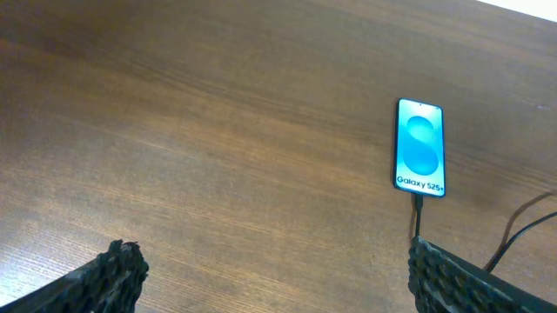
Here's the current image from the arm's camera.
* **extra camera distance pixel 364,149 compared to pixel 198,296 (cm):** 9.8
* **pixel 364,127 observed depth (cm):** 44.0
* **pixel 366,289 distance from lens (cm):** 35.0
